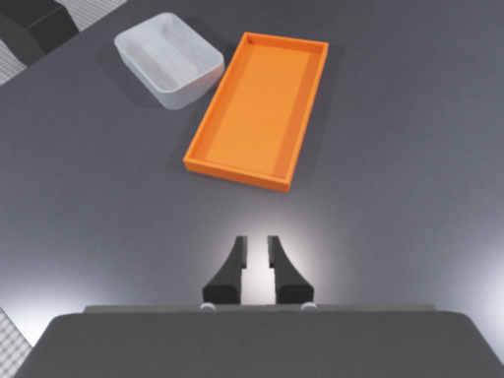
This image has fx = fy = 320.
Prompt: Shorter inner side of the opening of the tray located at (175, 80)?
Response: 10.2 centimeters

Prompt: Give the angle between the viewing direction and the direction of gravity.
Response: 30°

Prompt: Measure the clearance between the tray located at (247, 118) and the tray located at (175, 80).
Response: 0.5 centimeters

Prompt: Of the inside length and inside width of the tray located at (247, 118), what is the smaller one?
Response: 12.4 centimeters

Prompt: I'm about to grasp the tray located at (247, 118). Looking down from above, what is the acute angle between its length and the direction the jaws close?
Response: 73°

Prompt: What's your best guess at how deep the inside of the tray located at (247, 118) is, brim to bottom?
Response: 1.7 centimeters

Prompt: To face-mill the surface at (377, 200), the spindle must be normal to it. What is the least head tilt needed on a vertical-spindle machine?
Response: 0°

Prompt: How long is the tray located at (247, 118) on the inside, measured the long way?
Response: 24.6 centimeters

